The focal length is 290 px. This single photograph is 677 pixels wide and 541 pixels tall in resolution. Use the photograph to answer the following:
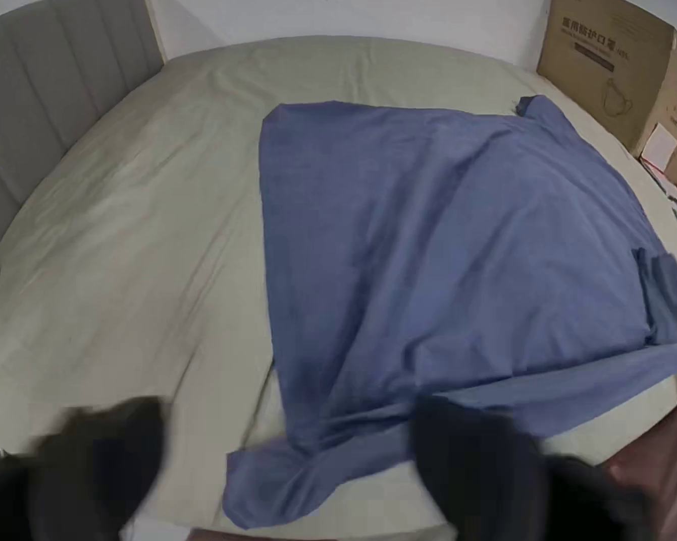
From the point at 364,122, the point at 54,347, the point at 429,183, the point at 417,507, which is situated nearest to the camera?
the point at 417,507

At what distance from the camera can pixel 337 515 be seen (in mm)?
125

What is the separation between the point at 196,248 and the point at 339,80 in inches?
16.97

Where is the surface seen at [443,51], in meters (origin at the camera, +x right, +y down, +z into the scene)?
(0.381, -0.719, 0.746)

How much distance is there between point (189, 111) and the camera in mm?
392

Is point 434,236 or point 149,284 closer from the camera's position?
point 149,284

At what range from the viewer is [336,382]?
6.69 inches

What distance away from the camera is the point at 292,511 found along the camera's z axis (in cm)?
12.0

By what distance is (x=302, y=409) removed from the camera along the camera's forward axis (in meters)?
0.161

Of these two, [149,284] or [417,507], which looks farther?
[149,284]

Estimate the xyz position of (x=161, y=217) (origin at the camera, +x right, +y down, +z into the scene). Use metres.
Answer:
(-0.175, -0.056, 0.248)

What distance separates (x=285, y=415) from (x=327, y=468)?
0.137 feet

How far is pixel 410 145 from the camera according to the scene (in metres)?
0.333

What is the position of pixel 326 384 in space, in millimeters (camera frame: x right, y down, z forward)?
(-6, 71, 170)

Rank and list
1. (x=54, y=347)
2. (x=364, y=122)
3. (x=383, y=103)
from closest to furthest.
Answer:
(x=54, y=347)
(x=364, y=122)
(x=383, y=103)

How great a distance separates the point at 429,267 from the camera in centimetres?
23.0

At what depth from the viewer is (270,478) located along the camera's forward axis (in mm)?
132

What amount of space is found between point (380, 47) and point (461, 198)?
0.707 metres

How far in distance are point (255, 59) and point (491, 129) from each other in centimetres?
58.0

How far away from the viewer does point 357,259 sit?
229mm

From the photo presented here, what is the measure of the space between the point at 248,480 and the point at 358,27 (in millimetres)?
1174

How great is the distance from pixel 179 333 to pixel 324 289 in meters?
0.112

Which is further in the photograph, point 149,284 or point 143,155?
point 143,155
